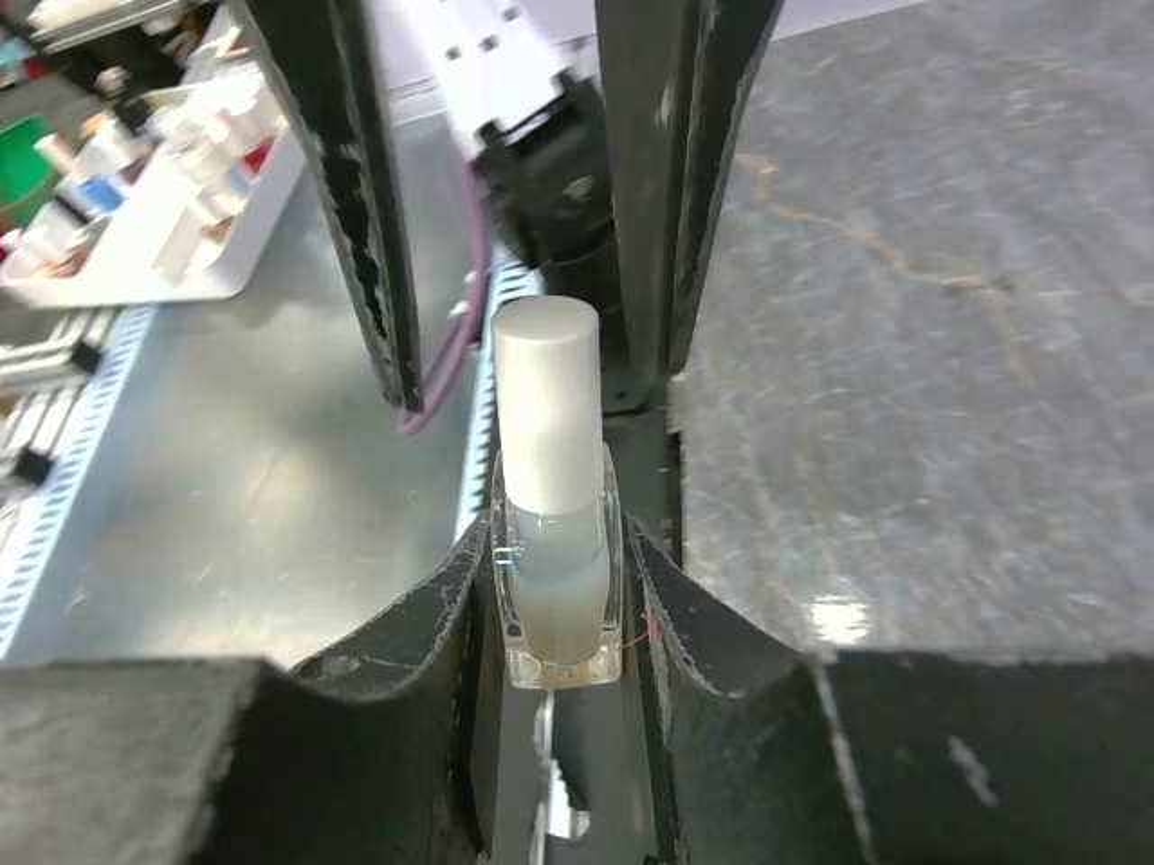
How long is the white cap near column 547, row 355, as best you can tell? Measure in centimetres. Leave out the unit.
Answer:
3.2
Do you know how wide the white cap near column 547, row 355 is? Measure in centimetres. Leave out the unit.
Answer:
1.4
What does the bottle near column 559, row 559 measure across? Measure in centimetres. Leave out the unit.
Answer:
2.0
